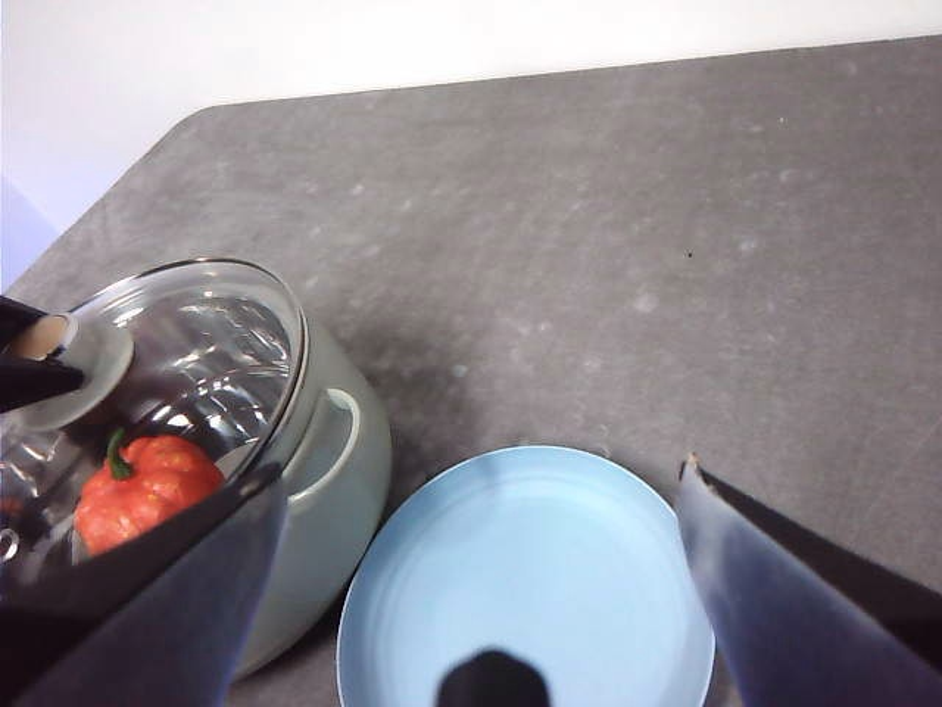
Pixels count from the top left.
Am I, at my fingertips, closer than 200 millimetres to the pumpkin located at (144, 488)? No
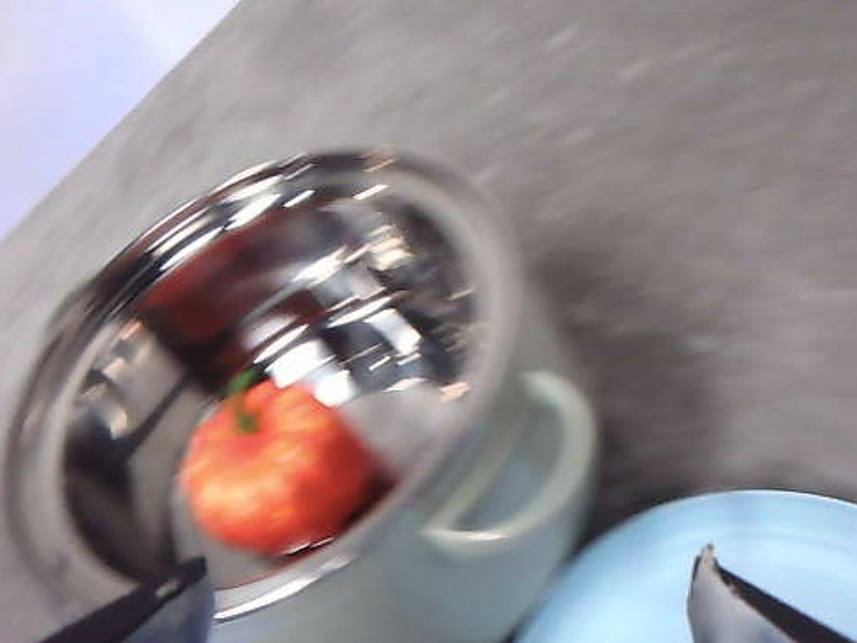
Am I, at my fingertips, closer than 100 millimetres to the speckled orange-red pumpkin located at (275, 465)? No
